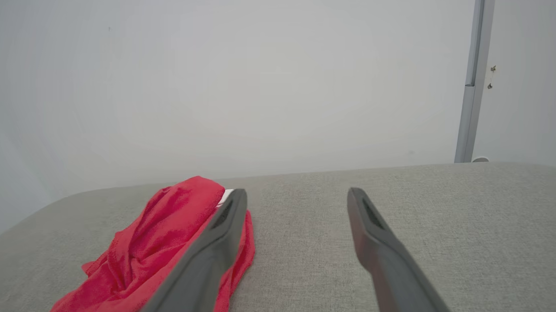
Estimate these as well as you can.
### The garment @ (162,253) is how far from the point at (536,34)? A rough figure will do.
781mm

### Give me the range from the camera to the garment @ (162,253). A rough figure will do.
222mm

### What distance separates the point at (366,52) from the camera? A rough figure will do.
512mm

### What's the camera depth reading for the point at (194,156)? A rough figure will do.
693mm

### Give me the range from the camera to the point at (469,79). A rough figure will do.
528mm

### Where along the depth axis is the point at (492,87), counting from the camera? A rough figure will do.
531mm

### Give the depth of the point at (247,262) relative to the camera. A rough figure will do.
273mm

### What's the camera depth reading for the point at (553,245)? A rough figure will do.
231mm

